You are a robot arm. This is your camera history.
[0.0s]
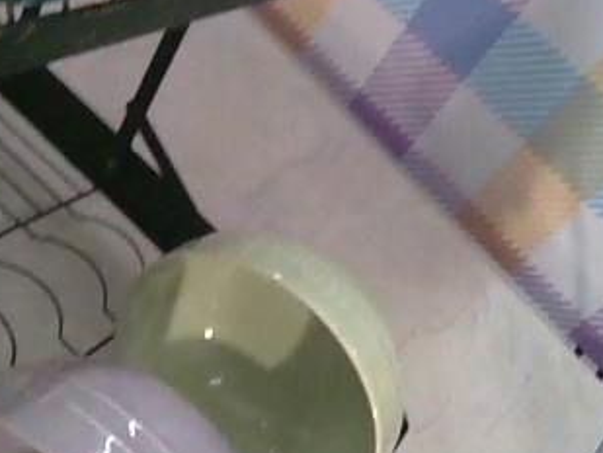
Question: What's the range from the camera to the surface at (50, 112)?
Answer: 50.8cm

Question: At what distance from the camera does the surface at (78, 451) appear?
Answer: 24.0cm

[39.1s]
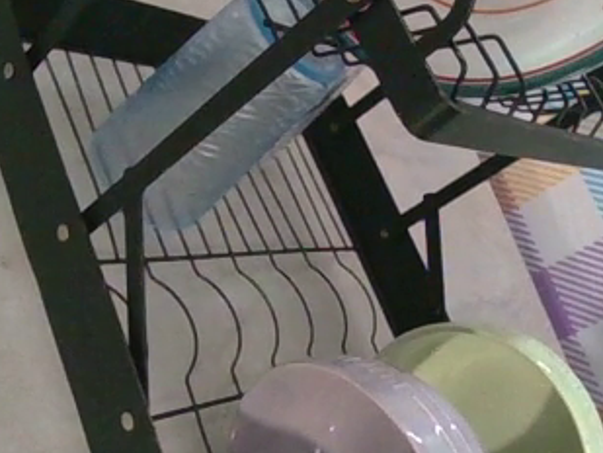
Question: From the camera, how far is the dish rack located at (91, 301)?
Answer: 34.7cm

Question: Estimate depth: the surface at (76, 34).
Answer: 47.5cm

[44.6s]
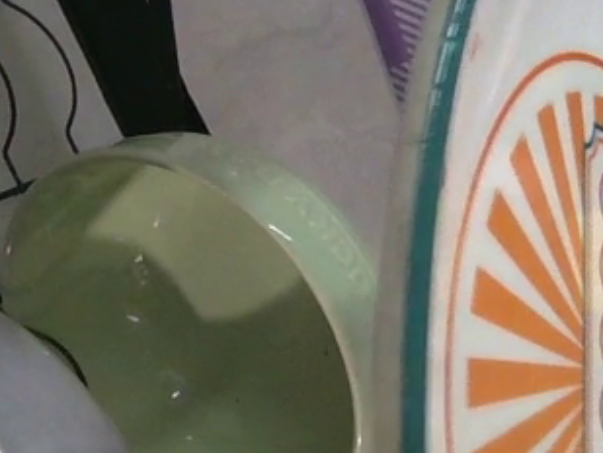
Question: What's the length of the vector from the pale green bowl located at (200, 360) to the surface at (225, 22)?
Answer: 26.1cm

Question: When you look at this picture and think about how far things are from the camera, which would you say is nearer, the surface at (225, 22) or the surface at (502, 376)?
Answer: the surface at (502, 376)

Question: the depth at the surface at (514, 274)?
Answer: 11.8cm

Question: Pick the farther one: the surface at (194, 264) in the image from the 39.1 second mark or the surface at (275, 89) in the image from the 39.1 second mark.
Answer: the surface at (194, 264) in the image from the 39.1 second mark

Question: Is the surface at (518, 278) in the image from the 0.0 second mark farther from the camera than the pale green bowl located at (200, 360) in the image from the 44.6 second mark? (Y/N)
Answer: Y

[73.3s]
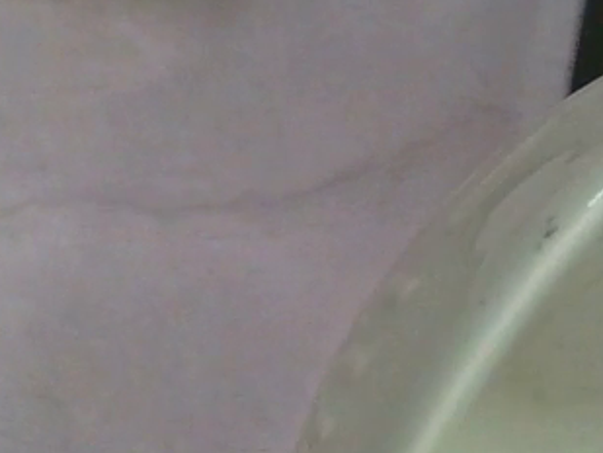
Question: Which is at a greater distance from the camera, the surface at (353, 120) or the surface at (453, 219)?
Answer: the surface at (353, 120)

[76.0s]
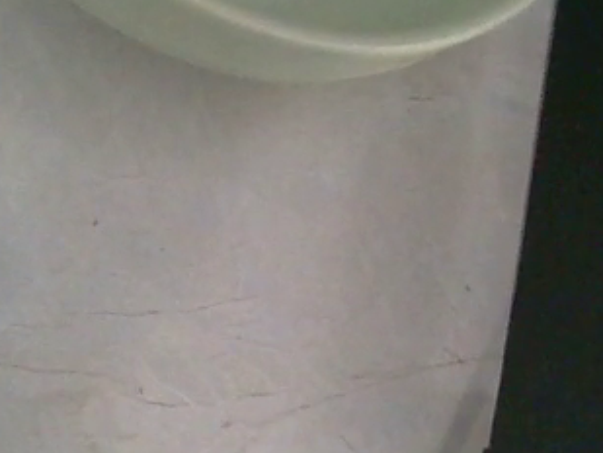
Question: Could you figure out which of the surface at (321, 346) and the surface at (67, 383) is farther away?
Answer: the surface at (321, 346)

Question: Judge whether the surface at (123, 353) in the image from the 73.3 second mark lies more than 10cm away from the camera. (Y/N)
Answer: Y

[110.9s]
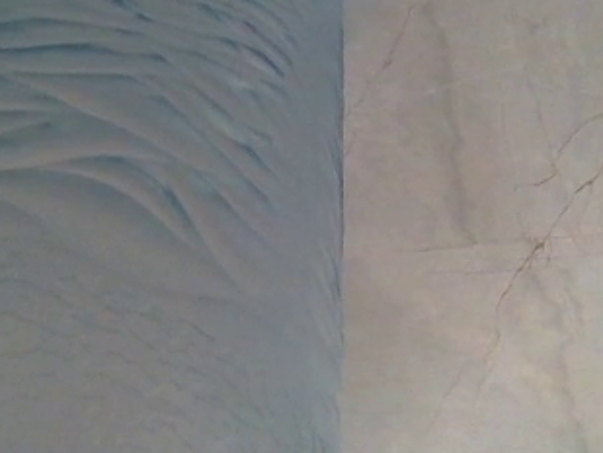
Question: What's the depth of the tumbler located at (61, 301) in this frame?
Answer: 6.6cm

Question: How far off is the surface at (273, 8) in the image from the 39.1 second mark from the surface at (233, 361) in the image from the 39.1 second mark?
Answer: 19.8cm

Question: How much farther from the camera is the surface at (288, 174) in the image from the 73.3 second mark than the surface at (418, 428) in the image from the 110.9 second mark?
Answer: 8.2cm

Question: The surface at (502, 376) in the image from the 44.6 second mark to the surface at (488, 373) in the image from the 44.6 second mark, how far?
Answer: 0.4cm

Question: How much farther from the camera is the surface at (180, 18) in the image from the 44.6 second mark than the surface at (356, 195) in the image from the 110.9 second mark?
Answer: 26.4cm

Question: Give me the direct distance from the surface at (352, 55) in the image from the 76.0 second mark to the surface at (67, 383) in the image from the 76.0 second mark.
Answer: 10.3cm

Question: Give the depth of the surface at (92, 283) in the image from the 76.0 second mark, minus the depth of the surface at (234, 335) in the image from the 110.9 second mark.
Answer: 11.2cm

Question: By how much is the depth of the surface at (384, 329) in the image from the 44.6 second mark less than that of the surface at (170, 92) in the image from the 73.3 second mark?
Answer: 24.5cm

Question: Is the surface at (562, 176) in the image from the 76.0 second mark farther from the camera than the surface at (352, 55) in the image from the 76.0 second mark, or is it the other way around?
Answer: the surface at (562, 176) in the image from the 76.0 second mark

